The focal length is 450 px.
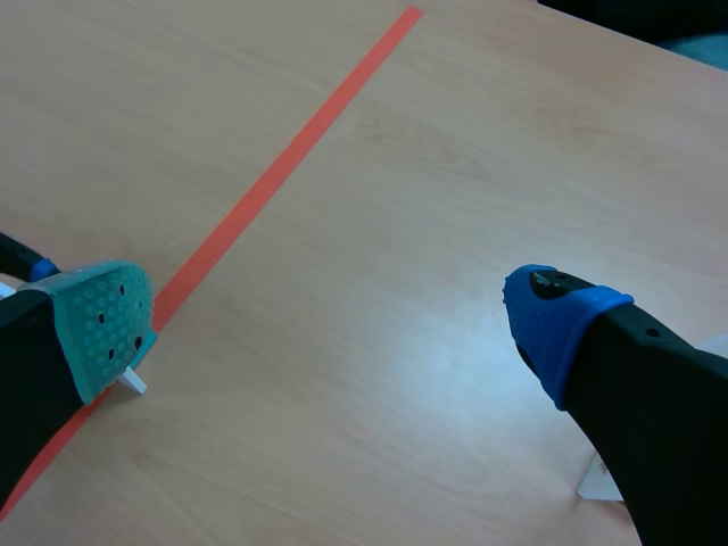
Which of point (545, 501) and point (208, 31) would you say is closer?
point (545, 501)

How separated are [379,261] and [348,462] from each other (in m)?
0.152

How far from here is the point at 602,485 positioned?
27.2 centimetres

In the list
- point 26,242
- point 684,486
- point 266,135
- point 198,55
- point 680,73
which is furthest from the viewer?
point 680,73

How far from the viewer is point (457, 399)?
0.312 meters

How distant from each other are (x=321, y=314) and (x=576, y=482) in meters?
0.208

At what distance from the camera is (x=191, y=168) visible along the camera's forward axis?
1.273 feet

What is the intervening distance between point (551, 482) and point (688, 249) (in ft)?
0.803

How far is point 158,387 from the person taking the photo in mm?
301

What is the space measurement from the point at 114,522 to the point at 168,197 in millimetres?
240

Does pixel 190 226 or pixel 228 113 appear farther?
pixel 228 113

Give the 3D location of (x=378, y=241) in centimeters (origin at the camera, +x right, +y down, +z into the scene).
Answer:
(0.6, -2.4, 36.7)

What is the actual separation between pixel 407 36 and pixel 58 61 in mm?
361

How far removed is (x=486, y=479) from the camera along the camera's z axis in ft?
0.947

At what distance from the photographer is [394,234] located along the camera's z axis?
14.62 inches

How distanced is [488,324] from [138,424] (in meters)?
0.255

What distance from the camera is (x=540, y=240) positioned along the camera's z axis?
14.94 inches

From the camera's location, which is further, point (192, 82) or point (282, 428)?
point (192, 82)

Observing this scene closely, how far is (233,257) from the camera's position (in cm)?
35.1

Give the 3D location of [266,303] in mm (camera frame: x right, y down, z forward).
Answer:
(-79, 24, 335)

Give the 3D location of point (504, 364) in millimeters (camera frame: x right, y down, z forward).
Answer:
(98, 69, 326)

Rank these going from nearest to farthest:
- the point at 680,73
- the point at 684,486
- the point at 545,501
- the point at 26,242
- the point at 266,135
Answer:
1. the point at 684,486
2. the point at 545,501
3. the point at 26,242
4. the point at 266,135
5. the point at 680,73

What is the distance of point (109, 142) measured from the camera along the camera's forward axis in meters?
0.395
